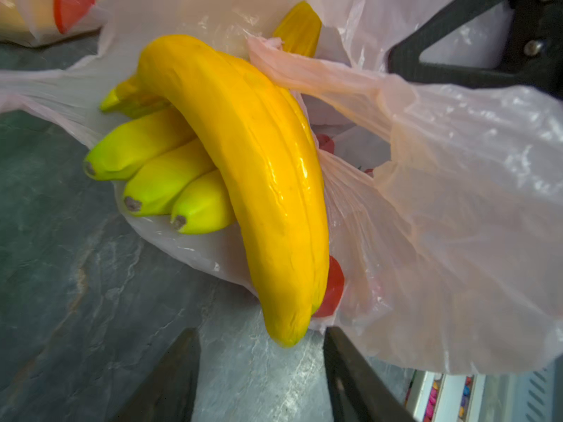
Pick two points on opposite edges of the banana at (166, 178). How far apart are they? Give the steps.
Real size ~ 2.3 cm
Endpoints: (149, 161), (180, 192)
Apparent size = sqrt((180 - 149)**2 + (192 - 161)**2) = 44 px
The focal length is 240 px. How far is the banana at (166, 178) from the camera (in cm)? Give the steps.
Distance from the camera = focal length * real size / apparent size = 240 * 2.3 / 44 = 12.5 cm
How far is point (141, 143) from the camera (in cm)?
12.3
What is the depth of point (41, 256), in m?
0.187
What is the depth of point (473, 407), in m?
0.221
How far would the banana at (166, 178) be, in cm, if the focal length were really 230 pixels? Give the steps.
Distance from the camera = focal length * real size / apparent size = 230 * 2.3 / 44 = 12.0 cm
